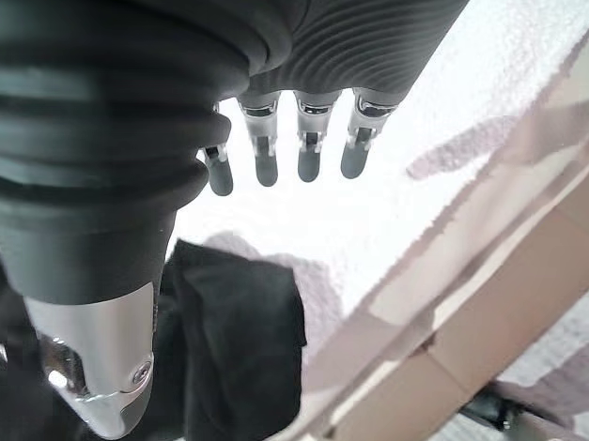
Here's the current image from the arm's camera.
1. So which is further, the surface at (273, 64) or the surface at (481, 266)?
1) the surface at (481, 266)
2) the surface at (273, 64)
1
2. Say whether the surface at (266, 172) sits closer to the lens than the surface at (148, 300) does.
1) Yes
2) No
2
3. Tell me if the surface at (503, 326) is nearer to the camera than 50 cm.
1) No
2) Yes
2
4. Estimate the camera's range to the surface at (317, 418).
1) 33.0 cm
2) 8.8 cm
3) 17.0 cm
1
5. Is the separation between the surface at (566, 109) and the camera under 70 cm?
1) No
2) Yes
2
